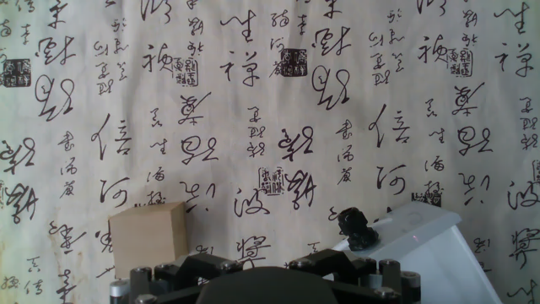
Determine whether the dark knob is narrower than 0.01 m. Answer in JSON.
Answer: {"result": false}
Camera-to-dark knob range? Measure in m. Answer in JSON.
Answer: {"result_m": 0.344}
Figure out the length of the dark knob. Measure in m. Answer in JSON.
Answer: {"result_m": 0.038}
